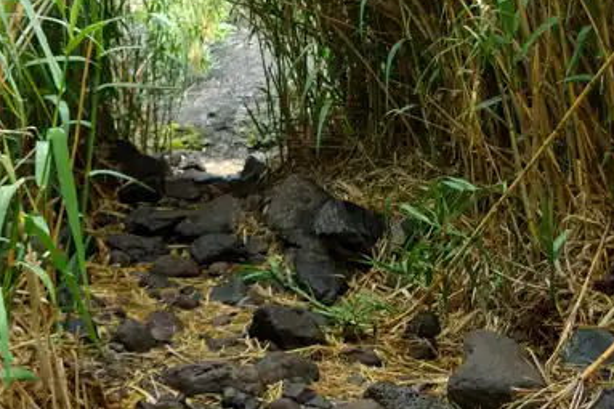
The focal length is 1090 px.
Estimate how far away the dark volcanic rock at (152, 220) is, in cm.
296.9
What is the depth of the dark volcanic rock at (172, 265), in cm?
270.9
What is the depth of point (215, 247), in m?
2.76
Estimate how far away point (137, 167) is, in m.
3.25
